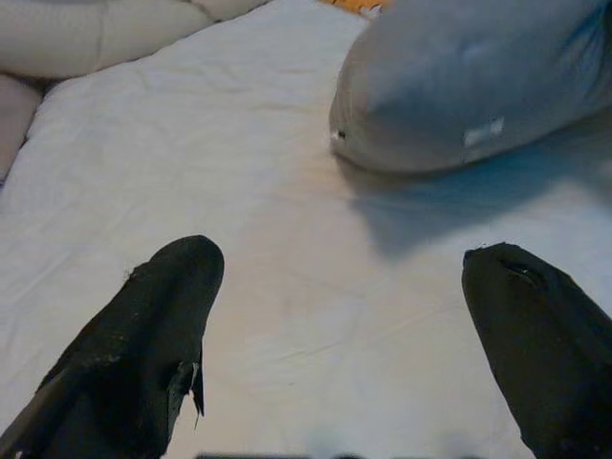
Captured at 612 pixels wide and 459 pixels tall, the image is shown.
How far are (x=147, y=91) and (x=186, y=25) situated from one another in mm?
299

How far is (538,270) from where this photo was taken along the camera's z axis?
0.079 metres

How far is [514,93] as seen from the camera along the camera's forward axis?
269 millimetres

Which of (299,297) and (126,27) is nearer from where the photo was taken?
(299,297)

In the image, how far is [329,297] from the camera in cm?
34.6

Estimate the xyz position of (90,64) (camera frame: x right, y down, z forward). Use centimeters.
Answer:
(-52.7, -39.9, 94.3)

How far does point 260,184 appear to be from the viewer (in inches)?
19.09

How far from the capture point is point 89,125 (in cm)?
74.2

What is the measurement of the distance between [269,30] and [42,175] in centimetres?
54.5

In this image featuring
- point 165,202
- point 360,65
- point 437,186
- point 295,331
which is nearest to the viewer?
point 360,65

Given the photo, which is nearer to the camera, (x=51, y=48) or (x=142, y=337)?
(x=142, y=337)

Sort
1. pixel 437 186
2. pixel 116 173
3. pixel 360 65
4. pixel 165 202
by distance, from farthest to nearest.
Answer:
pixel 116 173
pixel 165 202
pixel 437 186
pixel 360 65

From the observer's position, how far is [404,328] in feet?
1.013

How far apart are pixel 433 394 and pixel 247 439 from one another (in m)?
0.133

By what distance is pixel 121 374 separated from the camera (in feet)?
0.195

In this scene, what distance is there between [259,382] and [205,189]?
0.910ft

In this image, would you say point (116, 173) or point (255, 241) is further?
point (116, 173)

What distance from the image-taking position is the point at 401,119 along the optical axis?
10.77 inches

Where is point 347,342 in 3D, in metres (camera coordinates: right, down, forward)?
(0.029, 0.087, 0.312)

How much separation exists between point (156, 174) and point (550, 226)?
48.2 centimetres

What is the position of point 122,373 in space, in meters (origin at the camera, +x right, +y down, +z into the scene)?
(-0.028, 0.021, 0.060)

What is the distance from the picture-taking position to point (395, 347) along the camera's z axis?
300mm
